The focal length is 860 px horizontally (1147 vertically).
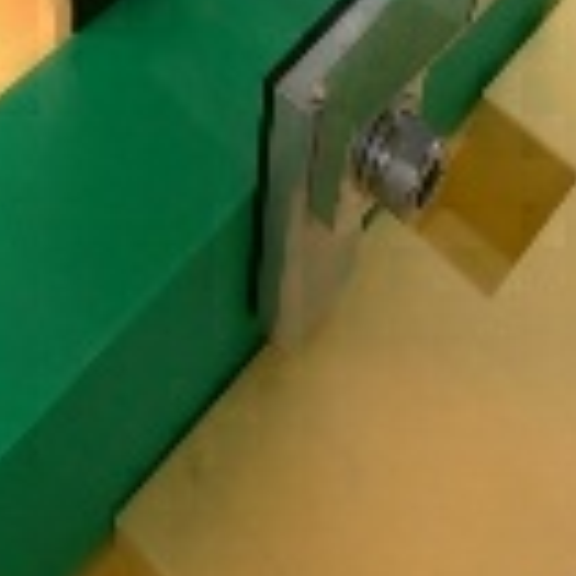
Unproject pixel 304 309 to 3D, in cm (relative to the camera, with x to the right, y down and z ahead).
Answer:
(0.2, 0.3, 13.1)

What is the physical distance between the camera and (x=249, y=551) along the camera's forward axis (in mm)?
129

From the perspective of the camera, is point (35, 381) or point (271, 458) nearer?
point (35, 381)

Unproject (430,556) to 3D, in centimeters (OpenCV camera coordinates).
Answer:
(2.1, 3.1, 13.3)

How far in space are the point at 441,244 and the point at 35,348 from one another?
0.112 m

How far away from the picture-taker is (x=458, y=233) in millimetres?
197

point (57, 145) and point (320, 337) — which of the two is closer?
point (57, 145)

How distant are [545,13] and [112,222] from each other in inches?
4.71

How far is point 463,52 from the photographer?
17.1 cm

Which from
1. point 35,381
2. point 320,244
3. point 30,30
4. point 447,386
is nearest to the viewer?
point 35,381

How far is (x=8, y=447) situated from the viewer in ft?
0.319

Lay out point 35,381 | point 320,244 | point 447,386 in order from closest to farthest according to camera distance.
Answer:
point 35,381 → point 320,244 → point 447,386

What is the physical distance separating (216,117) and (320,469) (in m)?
0.044

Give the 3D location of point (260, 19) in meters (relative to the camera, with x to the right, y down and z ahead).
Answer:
(-0.005, -0.032, 0.140)

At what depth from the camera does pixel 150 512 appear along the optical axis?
129mm

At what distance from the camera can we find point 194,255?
0.114 m

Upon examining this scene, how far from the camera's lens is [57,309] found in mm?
107

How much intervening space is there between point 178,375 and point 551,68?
10.4 centimetres

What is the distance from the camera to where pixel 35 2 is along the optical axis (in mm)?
192

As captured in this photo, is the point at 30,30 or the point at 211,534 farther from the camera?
the point at 30,30

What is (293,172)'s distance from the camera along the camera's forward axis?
0.114 metres

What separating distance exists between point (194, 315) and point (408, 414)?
4.2 centimetres
